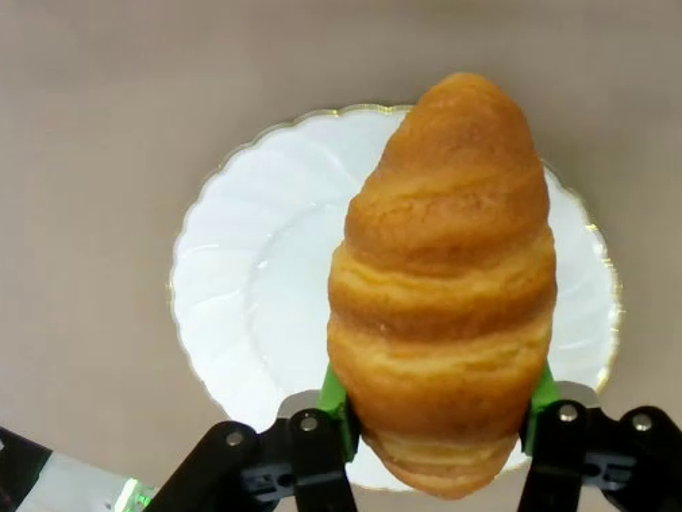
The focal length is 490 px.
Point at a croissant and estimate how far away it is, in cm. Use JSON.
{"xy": [443, 283], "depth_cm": 10.9}
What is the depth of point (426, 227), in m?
0.11
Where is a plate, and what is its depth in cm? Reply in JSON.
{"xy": [250, 297], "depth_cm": 22.7}
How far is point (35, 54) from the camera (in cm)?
19.5
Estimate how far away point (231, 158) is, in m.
0.20
